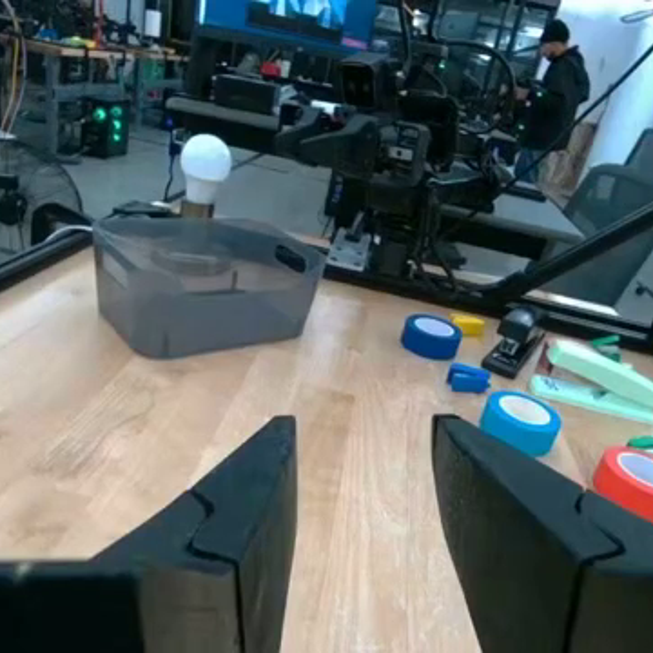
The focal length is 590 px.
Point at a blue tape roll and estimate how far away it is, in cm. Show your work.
Position in the image: (517, 419)
Endpoints: (487, 404), (555, 438)
Size in pixels = √((555 - 487)² + (438 - 404)²) = 76 px
Real size ≈ 5.8 cm
Distance = focal length × real size / size in pixels = 590 × 5.8 / 76 = 45.0 cm
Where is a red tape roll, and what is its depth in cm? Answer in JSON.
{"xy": [639, 481], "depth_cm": 42.5}
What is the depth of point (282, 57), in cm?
119.3
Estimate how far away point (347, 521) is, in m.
0.365
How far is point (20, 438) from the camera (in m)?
0.376
